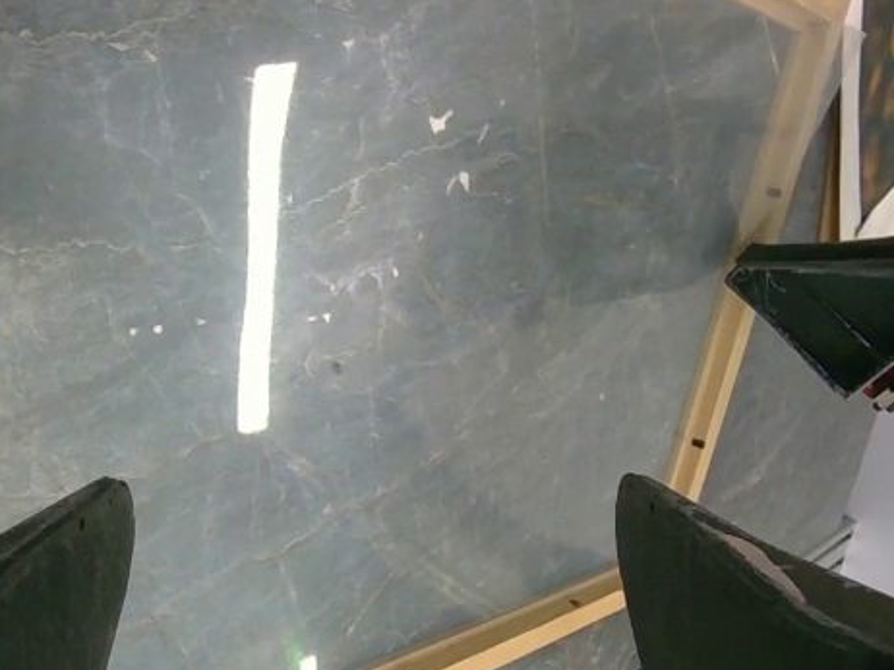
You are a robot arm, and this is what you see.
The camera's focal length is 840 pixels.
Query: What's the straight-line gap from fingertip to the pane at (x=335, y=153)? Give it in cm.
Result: 14.0 centimeters
